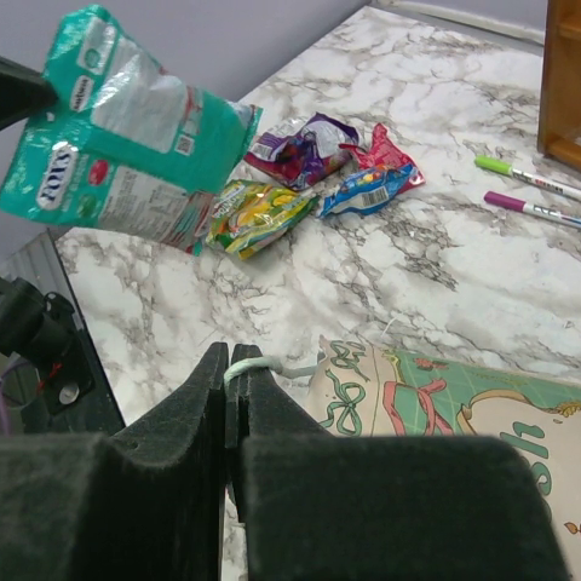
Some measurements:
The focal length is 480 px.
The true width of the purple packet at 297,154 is 10.5 centimeters.
